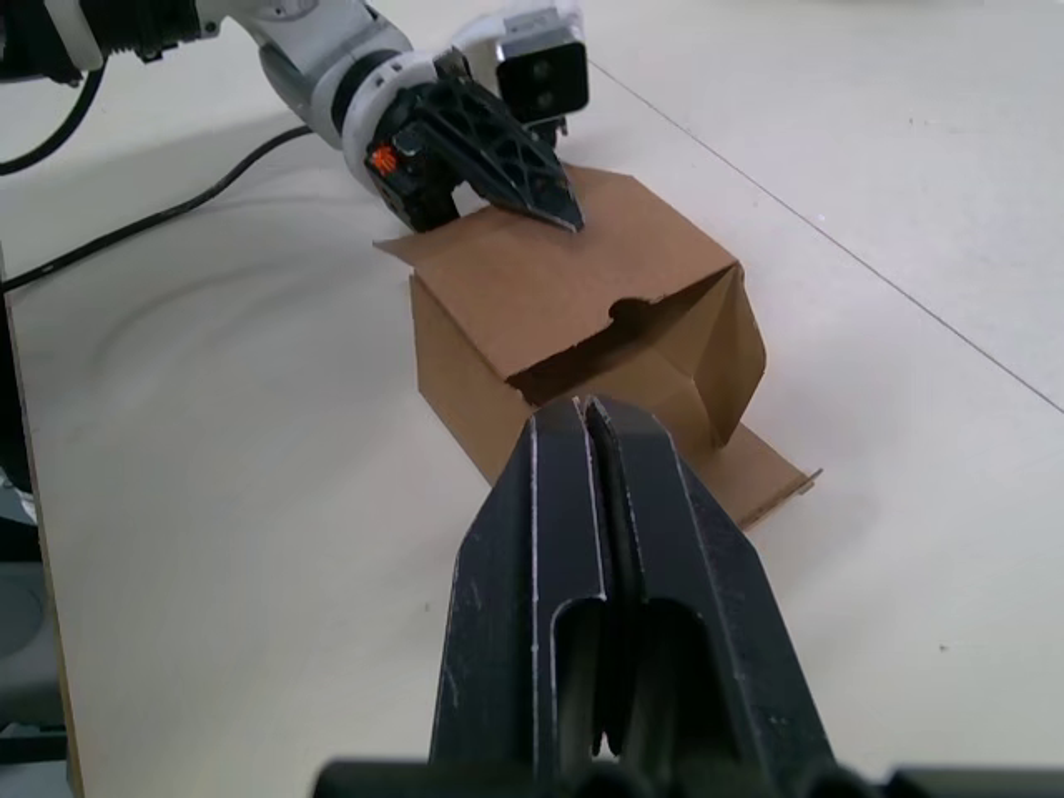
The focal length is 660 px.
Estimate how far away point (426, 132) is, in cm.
26.2
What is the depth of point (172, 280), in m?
0.344
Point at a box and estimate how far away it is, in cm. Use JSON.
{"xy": [610, 315], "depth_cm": 22.7}
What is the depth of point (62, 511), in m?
0.263
